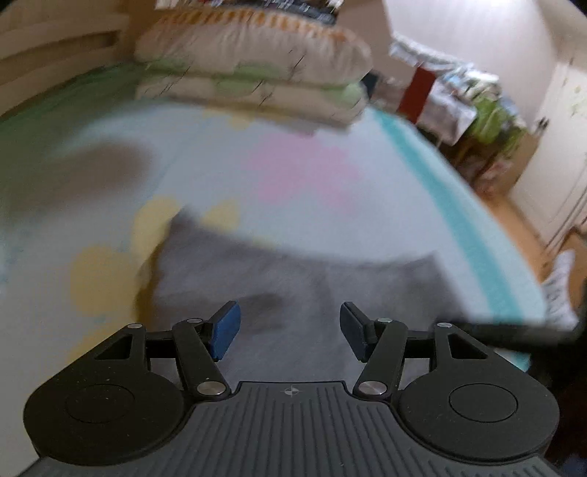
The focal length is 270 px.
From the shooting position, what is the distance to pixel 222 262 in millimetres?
248

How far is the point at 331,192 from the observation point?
424mm

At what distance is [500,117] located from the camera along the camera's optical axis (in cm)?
129.3

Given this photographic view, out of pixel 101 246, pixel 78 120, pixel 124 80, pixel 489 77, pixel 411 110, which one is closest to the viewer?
pixel 101 246

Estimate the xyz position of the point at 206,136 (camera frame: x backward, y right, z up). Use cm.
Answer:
(-46.1, -15.7, 20.7)

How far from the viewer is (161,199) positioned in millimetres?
309

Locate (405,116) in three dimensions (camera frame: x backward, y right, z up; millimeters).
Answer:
(-1083, 526, 608)

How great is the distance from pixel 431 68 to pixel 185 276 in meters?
2.105

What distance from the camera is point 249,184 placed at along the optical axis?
0.379 m

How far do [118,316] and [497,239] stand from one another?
2.303 feet

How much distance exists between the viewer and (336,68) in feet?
1.863

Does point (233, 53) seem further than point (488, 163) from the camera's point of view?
No

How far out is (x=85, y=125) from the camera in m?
0.401

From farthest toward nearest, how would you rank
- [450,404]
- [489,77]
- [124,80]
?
[489,77] > [124,80] > [450,404]

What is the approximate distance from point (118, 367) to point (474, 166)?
2.337m

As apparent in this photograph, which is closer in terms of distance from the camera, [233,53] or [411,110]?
[233,53]

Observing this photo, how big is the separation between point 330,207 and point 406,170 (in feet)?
1.088

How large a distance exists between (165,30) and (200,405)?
77.2 cm

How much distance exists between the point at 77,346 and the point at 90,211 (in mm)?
173

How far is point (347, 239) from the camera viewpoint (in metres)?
0.347

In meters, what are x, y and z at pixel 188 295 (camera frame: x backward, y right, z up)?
(-0.215, -0.086, -0.039)

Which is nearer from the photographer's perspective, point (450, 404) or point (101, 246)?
point (450, 404)

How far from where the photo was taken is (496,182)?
1.787 metres
